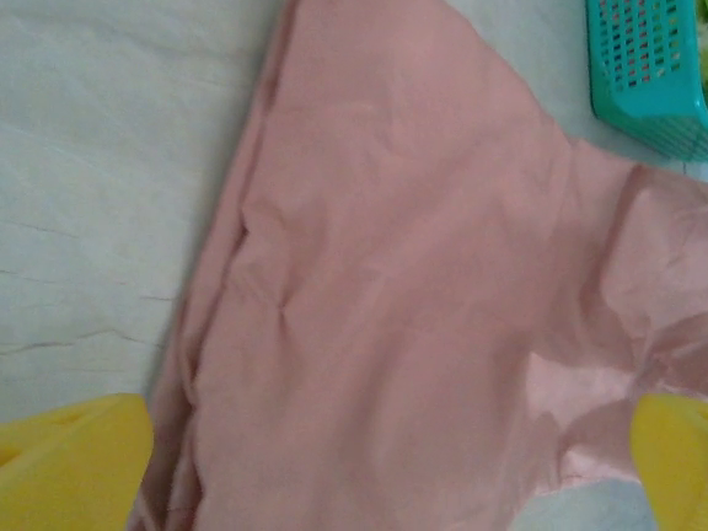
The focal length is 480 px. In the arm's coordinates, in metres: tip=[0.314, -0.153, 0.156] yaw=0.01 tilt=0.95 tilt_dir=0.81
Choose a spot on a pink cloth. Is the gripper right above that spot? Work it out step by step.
Pink cloth: pixel (406, 284)
Spot straight below the gripper: (144, 370)
Offset right in the picture ≈ 0.144 m
Offset up in the picture ≈ 0.041 m
Picture right, in the arm's axes = (cos(yaw), sin(yaw)) = (cos(0.01), sin(0.01)) = (1.000, 0.010)
Picture up, in the arm's axes = (-sin(yaw), cos(yaw)) = (-0.010, 1.000)
Move = offset right × picture right + offset up × picture up = 0.144 × (1.000, 0.010) + 0.041 × (-0.010, 1.000) = (0.144, 0.042) m
Goal = tip + move = (0.314, -0.153) + (0.144, 0.042) = (0.458, -0.111) m
Length of the move = √(0.144² + 0.042²) = 0.150 m
Lined up (within 0.02 m)? 0.150 ≥ 0.02, so no
